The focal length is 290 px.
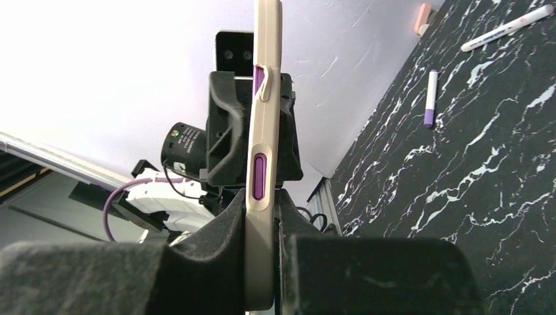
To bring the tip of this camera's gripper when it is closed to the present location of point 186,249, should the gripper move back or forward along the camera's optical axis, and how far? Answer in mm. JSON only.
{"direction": "back", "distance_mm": 78}

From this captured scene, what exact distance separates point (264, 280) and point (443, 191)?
348mm

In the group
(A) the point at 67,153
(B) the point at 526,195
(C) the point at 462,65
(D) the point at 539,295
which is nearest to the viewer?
(D) the point at 539,295

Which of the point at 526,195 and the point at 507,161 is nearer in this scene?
the point at 526,195

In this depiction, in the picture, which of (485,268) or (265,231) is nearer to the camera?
(265,231)

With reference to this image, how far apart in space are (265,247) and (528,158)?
1.033ft

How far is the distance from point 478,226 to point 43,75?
3.067ft

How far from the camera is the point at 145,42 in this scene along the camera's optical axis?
669mm

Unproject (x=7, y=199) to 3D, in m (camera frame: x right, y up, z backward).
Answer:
(-2.895, -0.420, -3.005)

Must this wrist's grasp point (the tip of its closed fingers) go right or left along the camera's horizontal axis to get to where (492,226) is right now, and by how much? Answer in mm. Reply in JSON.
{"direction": "right", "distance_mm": 226}

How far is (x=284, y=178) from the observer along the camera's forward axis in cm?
20.9

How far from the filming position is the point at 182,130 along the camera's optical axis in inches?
12.28

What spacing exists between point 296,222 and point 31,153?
941 millimetres

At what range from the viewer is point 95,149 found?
2.556 feet

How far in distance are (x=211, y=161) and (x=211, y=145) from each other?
0.02 m

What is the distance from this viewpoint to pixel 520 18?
363 mm

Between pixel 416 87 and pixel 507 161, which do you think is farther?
pixel 416 87

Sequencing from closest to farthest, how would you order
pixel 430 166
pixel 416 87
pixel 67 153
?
1. pixel 430 166
2. pixel 416 87
3. pixel 67 153

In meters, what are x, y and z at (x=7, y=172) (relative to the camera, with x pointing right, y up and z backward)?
(-2.852, -0.124, -2.961)

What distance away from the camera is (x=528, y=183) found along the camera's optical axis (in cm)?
27.3

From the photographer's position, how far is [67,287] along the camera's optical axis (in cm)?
3.0

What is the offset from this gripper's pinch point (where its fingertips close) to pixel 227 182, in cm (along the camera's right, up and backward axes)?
(-2.9, 0.2, -5.6)

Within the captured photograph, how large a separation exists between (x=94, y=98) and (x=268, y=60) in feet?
2.53

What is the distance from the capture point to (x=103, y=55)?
681 mm

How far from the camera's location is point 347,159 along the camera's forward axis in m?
0.72

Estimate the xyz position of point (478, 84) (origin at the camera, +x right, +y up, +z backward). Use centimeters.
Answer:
(28.0, 10.6, -39.4)

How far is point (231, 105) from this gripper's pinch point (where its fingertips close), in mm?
74
